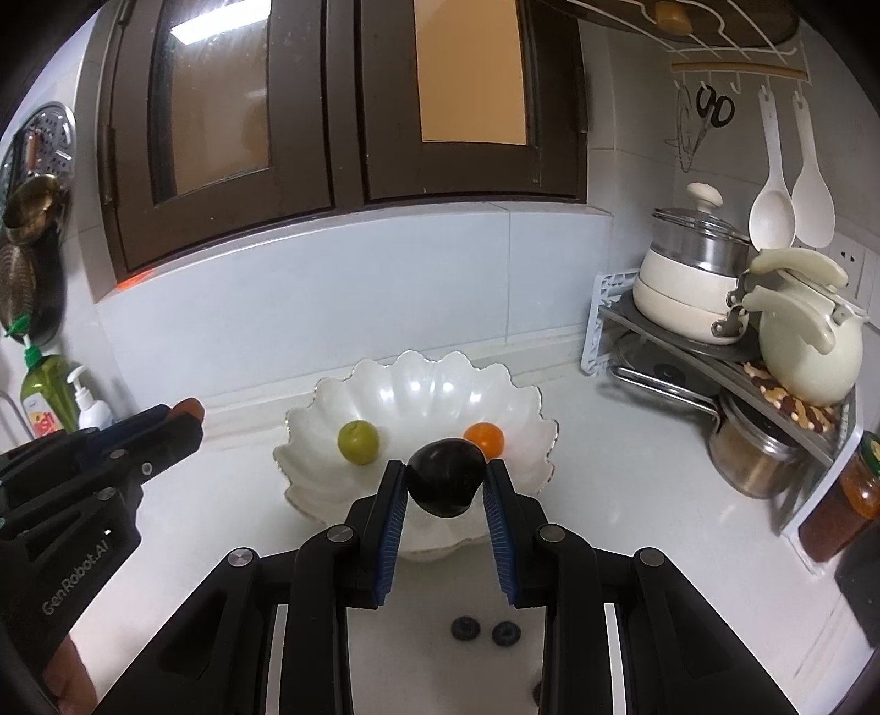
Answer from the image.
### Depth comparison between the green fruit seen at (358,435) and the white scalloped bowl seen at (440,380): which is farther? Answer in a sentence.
Between the green fruit seen at (358,435) and the white scalloped bowl seen at (440,380), the one lying at greater depth is the white scalloped bowl.

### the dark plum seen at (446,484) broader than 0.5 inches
yes

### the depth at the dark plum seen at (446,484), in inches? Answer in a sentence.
The dark plum seen at (446,484) has a depth from the camera of 4.3 inches.

